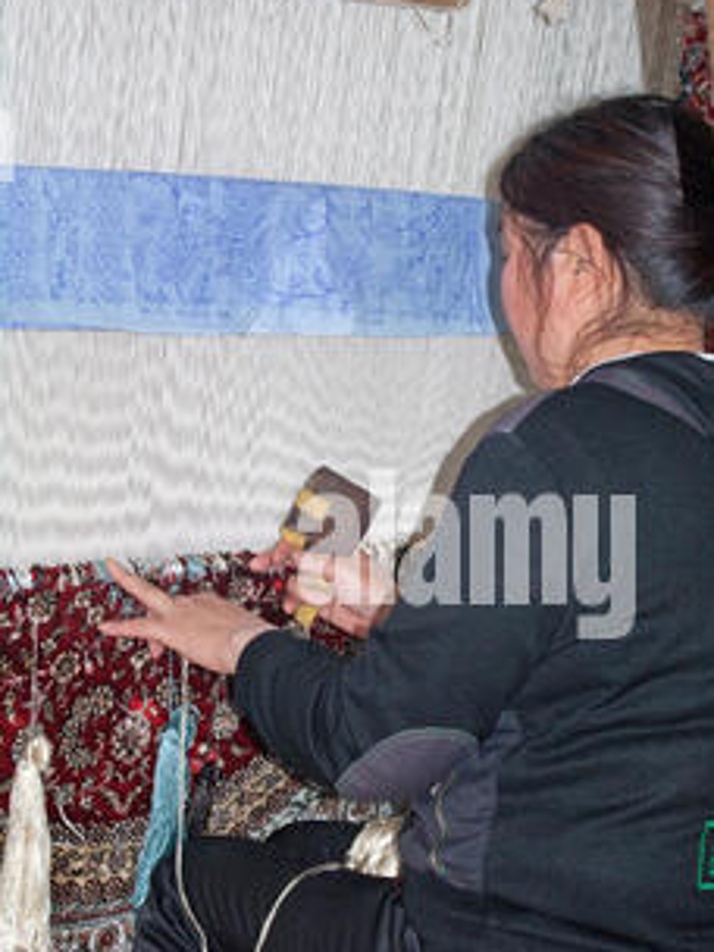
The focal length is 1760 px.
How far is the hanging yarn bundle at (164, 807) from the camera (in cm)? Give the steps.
Endpoints: (181, 705), (143, 905)
True size ≈ 22.3 cm
Size in the image = √((181 − 143)² + (905 − 705)²) = 204 px
Distance = focal length × true size ÷ size in the image = 1760 × 22.3 ÷ 204 = 192.4 cm
